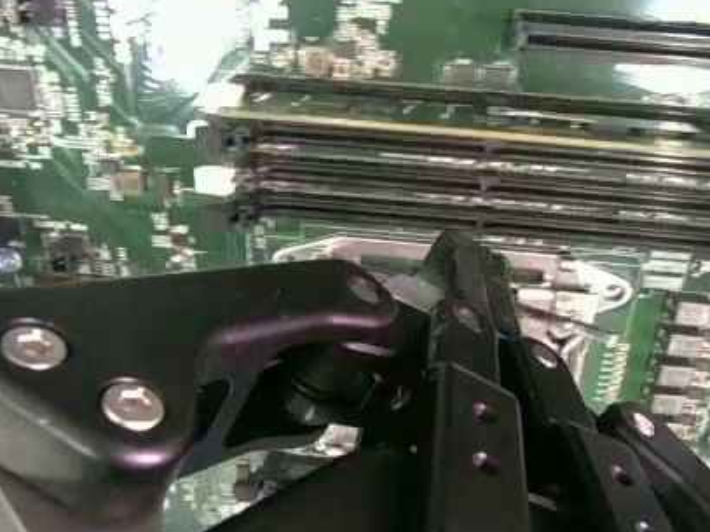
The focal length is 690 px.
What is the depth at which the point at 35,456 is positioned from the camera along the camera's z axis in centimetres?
6.7

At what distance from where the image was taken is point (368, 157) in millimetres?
188

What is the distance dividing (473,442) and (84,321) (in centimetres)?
4.7

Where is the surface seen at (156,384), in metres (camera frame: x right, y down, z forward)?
(-0.021, 0.013, 0.075)

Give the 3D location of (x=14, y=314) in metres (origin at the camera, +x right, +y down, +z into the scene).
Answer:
(-0.036, 0.005, 0.076)

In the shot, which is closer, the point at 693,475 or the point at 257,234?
the point at 693,475

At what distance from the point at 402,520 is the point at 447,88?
12.8 centimetres

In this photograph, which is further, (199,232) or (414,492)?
(199,232)

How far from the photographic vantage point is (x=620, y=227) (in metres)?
0.18

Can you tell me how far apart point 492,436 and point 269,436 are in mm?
36

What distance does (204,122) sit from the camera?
187mm

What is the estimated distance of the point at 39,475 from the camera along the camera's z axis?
68 millimetres

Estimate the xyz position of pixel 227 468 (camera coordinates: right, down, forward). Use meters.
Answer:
(-0.045, 0.072, 0.246)

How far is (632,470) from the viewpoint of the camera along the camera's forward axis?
0.304 feet

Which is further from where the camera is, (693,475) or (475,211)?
(475,211)

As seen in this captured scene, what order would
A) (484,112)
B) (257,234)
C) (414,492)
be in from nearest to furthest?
1. (414,492)
2. (484,112)
3. (257,234)

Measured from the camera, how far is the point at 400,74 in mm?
179

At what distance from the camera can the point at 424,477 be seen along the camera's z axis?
0.251 ft

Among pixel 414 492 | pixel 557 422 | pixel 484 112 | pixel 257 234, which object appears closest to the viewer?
pixel 414 492

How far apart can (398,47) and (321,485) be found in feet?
0.42

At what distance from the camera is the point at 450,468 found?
0.08m

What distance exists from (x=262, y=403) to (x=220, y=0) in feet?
0.38

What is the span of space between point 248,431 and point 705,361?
154 millimetres
